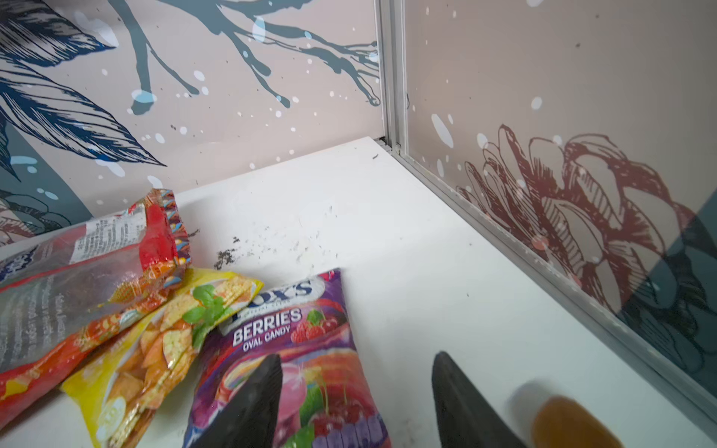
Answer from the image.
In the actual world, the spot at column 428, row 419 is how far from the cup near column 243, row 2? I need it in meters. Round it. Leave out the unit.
not found
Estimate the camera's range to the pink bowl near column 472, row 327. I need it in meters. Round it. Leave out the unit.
not in the image
Where in the image can you see a red packet?
column 98, row 239
Where in the image do you see a purple packet, and how far from the camera (in meters)?
column 271, row 329, 0.19m
What's the z-distance of the spot at column 411, row 403 from the camera? I need it in meters. Round it. Leave out the unit.
0.17
If I'm looking through this camera, how far away is the spot at column 255, row 106? I need it in meters. Round it. Leave out the unit.
0.44
